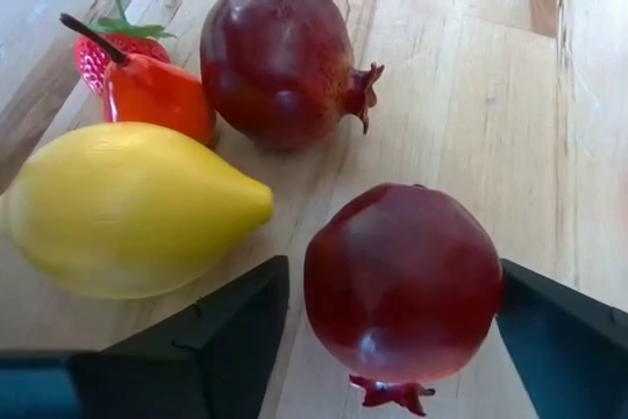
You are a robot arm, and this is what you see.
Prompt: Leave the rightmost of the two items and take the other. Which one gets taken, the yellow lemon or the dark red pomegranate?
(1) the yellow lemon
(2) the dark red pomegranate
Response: (1) the yellow lemon

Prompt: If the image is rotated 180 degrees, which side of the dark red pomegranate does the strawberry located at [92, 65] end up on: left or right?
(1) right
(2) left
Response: (1) right

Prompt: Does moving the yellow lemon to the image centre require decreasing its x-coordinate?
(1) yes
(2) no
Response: (2) no

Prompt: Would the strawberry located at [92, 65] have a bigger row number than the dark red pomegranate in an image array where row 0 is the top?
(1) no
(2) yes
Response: (1) no

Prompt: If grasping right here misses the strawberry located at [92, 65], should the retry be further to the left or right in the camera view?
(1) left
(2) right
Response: (1) left

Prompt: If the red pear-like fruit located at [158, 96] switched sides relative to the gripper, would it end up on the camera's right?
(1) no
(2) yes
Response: (2) yes

